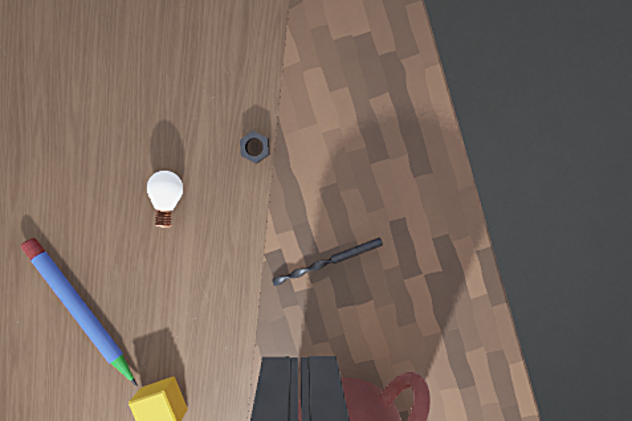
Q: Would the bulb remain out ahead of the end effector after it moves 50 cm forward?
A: no
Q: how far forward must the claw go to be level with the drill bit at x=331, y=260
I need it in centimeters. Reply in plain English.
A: Only counting the approach direction, the drill bit at x=331, y=260 is forward of the fingertip plane by 21.0 cm.
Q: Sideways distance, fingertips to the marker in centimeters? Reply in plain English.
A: The left/right displacement of the marker relative to the tool tip is 16.2 cm to the left.
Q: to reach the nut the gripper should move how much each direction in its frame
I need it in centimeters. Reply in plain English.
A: The move that takes the tool tip to the nut, in its own frame, is 3.5 cm to the left, 2.1 cm up and 23.1 cm forward.
